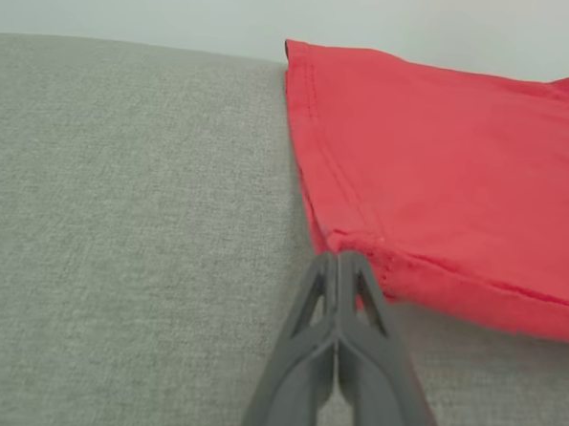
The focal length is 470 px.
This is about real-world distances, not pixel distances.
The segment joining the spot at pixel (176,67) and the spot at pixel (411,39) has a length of 273 millimetres.
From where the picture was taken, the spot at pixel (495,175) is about 228 millimetres away.
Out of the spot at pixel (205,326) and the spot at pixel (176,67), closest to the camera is the spot at pixel (205,326).
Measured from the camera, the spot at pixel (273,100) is 281 millimetres away.
